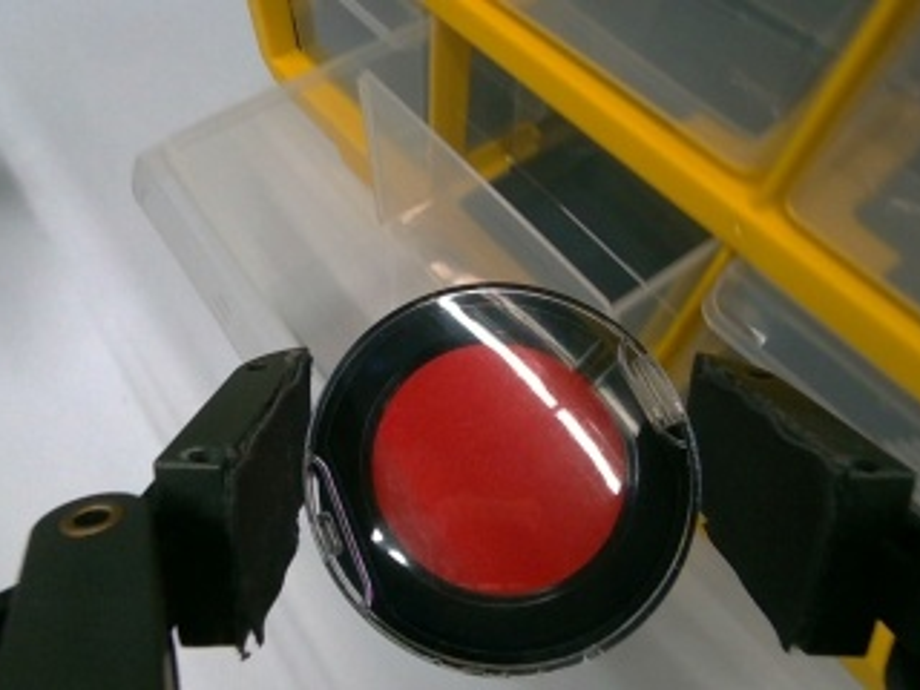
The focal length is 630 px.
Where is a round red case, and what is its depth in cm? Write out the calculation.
Location: (501, 475)
Endpoints: (309, 478), (697, 478)
Apparent span = 697 - 309 = 388 px
Actual span ≈ 5.0 cm
Distance from the camera = focal length · actual span / apparent span = 630 · 5.0 / 388 = 8.1 cm
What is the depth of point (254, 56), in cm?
34.9
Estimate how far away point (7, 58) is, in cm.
34.6
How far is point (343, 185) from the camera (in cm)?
30.1
